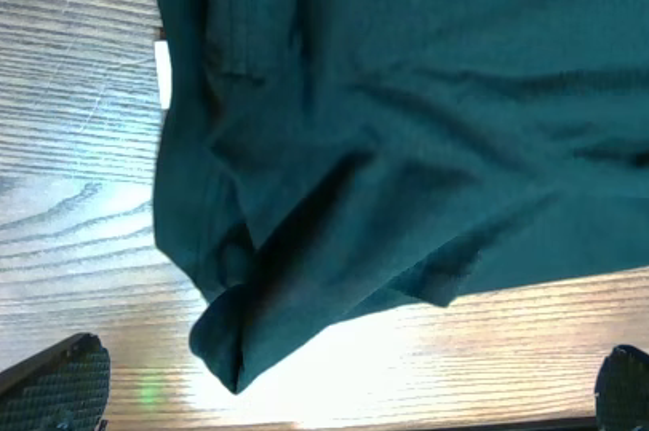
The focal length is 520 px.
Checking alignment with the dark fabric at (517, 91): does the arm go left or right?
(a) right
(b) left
(a) right
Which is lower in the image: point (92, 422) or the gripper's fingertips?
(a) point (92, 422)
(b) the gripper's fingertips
(a) point (92, 422)
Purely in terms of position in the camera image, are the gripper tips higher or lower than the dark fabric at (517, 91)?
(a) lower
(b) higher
(a) lower
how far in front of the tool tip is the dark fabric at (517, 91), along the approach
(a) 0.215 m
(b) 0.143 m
(b) 0.143 m
